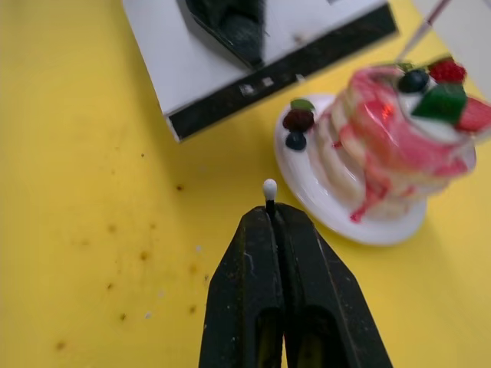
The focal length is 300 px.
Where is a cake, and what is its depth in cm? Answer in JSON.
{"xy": [397, 134], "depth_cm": 15.2}
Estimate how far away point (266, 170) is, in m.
0.20
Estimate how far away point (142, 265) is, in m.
0.15
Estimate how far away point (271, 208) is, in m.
0.09
